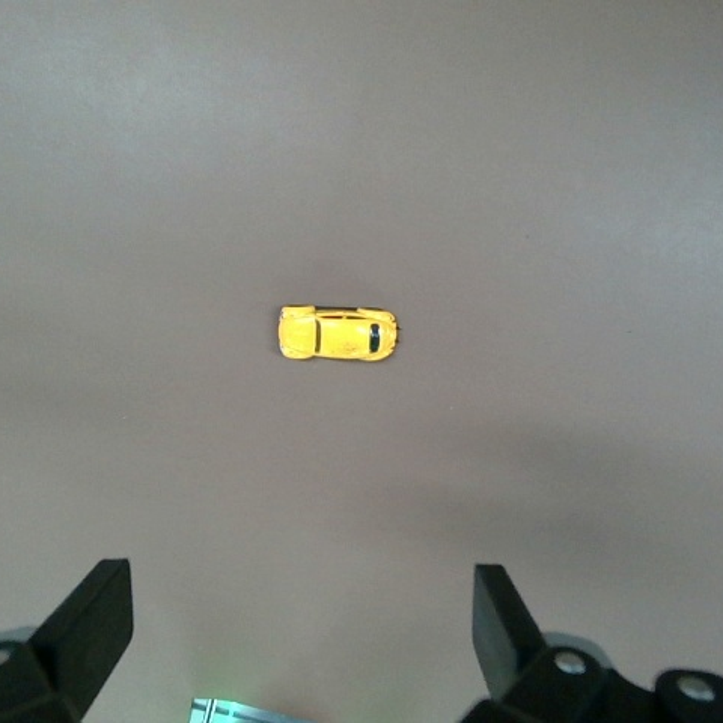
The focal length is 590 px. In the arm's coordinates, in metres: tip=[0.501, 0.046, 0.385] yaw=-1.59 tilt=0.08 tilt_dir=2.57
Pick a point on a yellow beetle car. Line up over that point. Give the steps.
Yellow beetle car: pixel (363, 335)
Where the gripper would land: (346, 356)
Gap right in the image ~ 0.015 m
Gap up in the image ~ 0.019 m
Image right, in the arm's axes = (cos(yaw), sin(yaw)) = (cos(-1.59), sin(-1.59)) = (-0.019, -1.000)
Image up, in the arm's axes = (-sin(yaw), cos(yaw)) = (1.000, -0.019)
Move = gap right * image right + gap up * image up = 0.015 * (-0.019, -1.000) + 0.019 * (1.000, -0.019) = (0.019, -0.015) m
Goal = tip + move = (0.501, 0.046) + (0.019, -0.015) = (0.520, 0.031) m
Length of the move = sqrt(0.019**2 + (-0.015)**2) = 0.024 m
Lined up to begin with (within 0.02 m)? 0.024 >= 0.02, so no
